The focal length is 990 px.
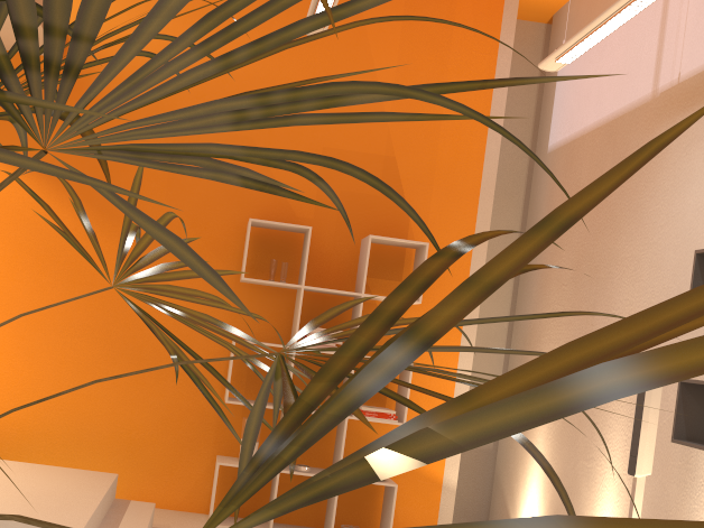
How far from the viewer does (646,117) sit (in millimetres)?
5553

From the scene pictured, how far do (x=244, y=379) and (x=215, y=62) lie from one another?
19.1 ft

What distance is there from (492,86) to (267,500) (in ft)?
19.2

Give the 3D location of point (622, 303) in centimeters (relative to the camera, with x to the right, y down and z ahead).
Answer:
(144, 21, 547)

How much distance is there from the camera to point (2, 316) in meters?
6.53

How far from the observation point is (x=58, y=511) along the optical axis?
4609mm

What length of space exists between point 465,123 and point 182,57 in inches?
243

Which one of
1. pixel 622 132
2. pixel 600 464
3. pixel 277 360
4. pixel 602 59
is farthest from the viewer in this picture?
pixel 602 59

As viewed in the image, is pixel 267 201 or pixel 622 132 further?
pixel 267 201

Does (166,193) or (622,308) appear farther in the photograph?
(166,193)

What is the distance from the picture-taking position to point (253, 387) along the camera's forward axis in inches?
265

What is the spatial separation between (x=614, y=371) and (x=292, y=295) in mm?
6169

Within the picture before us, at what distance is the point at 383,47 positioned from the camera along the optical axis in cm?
701

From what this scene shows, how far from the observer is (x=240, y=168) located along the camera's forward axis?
1.46m

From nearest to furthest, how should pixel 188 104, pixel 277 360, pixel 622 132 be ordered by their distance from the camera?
pixel 277 360 → pixel 622 132 → pixel 188 104

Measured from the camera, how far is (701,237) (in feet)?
15.5

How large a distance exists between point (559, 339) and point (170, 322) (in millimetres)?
2550

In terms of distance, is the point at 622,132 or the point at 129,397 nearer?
the point at 622,132

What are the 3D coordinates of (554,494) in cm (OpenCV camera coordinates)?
(121, 139, 602)

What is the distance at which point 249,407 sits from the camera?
7.42ft

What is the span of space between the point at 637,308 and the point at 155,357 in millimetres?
3146

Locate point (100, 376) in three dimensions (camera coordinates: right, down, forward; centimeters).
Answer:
(-170, 76, 660)

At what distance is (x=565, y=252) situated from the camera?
21.3ft
